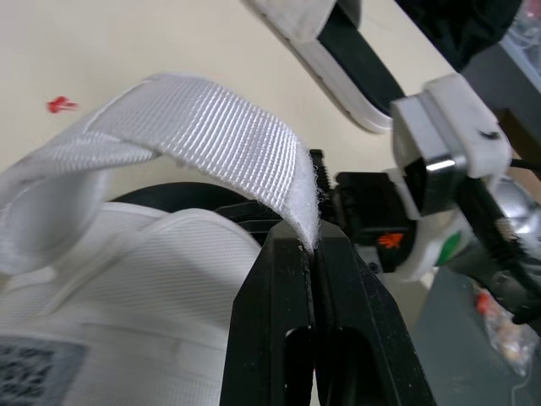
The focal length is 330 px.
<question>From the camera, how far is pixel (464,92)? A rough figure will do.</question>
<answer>13 cm from the camera.</answer>
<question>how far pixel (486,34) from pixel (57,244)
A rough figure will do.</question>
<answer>Roughly 96 cm in a straight line.</answer>
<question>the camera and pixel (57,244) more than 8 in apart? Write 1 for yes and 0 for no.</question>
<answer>0</answer>
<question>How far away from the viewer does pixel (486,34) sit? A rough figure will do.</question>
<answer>76 cm or so.</answer>
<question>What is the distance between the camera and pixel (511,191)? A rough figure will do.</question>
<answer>19 cm, roughly.</answer>
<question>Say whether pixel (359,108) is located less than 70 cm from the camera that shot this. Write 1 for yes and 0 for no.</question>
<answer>1</answer>
